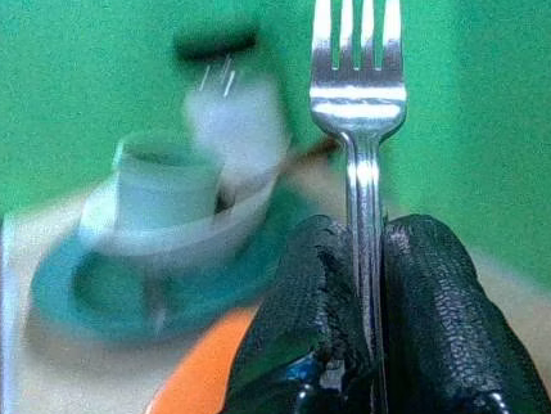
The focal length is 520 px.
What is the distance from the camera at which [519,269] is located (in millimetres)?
312

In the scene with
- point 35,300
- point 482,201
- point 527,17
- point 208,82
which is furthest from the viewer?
point 208,82

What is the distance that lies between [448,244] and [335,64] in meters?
0.058

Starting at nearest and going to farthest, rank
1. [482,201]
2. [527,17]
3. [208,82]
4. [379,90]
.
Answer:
[379,90]
[527,17]
[482,201]
[208,82]

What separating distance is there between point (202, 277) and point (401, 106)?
303 mm

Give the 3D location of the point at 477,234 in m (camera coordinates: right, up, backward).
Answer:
(0.136, -0.019, -0.338)

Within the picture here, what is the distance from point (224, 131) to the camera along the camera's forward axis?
1.770 ft

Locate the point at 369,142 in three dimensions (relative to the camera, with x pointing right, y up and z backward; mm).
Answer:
(20, 14, -108)

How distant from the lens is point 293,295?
0.071 m

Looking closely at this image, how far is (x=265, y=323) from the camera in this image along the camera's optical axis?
0.228 feet

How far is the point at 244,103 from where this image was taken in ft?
1.746

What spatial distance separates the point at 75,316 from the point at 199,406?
178 millimetres

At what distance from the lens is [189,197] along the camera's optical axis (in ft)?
1.258

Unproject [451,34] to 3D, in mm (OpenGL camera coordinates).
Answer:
(104, 102, -296)

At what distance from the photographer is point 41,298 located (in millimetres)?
410

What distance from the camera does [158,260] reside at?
0.366 metres

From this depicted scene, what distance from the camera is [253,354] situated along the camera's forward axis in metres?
0.066

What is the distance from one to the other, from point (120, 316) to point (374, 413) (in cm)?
35.6

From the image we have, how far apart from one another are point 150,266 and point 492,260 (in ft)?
0.771

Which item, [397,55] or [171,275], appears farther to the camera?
[171,275]

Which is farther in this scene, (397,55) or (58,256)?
(58,256)

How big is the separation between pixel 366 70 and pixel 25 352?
378 mm
